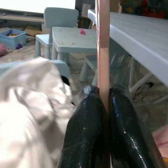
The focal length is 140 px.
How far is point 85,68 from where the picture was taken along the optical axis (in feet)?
4.507

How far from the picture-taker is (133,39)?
40.3 centimetres

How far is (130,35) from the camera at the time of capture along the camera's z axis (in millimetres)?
430

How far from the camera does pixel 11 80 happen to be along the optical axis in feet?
0.857

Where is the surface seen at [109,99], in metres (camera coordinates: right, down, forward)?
(0.015, 0.009, 0.080)

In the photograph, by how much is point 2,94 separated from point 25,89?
0.157 ft

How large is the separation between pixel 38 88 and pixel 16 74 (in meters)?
0.054

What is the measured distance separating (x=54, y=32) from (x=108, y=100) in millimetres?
1234

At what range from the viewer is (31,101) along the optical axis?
0.850 feet

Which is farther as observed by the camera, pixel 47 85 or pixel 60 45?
pixel 60 45

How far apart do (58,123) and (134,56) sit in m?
0.275

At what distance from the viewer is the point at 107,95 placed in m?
0.084

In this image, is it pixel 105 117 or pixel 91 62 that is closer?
pixel 105 117

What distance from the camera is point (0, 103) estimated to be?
21.7cm

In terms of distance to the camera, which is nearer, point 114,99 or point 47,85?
point 114,99

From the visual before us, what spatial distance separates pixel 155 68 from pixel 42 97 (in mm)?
256

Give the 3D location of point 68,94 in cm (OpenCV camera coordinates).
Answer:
(-3.3, 2.4, 32.3)

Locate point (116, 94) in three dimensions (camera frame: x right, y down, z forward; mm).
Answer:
(18, 6, 75)

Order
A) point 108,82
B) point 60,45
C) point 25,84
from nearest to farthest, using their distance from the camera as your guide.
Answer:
1. point 108,82
2. point 25,84
3. point 60,45

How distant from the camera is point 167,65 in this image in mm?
283

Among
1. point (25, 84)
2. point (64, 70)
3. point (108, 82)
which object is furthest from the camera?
point (64, 70)

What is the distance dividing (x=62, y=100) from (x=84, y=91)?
22.7 cm

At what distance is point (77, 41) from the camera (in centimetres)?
111.6
